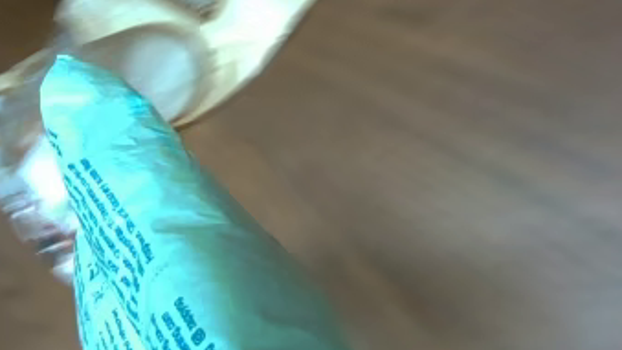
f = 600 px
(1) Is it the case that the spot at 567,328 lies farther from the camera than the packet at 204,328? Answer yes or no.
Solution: yes
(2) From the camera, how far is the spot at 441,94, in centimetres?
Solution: 31.7
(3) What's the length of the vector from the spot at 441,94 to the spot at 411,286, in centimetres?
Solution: 10.0
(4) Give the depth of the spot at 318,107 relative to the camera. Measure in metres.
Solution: 0.335
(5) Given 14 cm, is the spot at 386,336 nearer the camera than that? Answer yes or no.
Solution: no
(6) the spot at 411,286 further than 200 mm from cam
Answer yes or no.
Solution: yes
